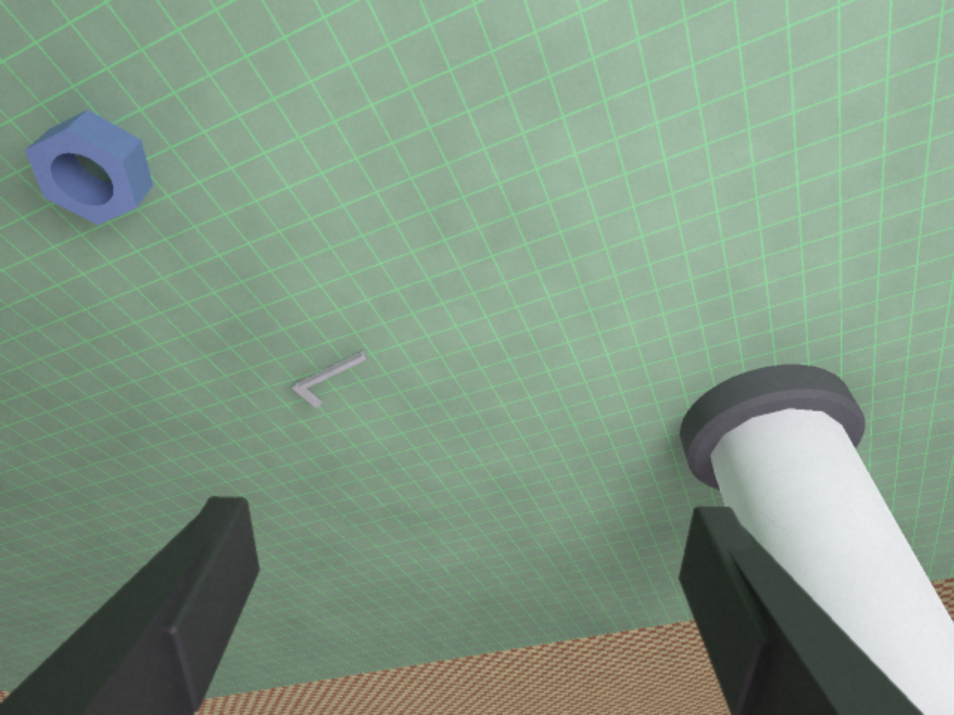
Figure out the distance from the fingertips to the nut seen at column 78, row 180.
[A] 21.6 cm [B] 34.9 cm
[A] 21.6 cm
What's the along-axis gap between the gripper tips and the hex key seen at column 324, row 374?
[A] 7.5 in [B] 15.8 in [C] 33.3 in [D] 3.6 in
[A] 7.5 in
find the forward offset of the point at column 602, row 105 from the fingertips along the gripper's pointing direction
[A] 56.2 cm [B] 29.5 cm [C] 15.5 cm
[C] 15.5 cm
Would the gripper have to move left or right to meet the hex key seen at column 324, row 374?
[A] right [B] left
[B] left
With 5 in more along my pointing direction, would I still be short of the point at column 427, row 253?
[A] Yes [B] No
[A] Yes
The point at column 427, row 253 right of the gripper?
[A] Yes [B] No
[B] No
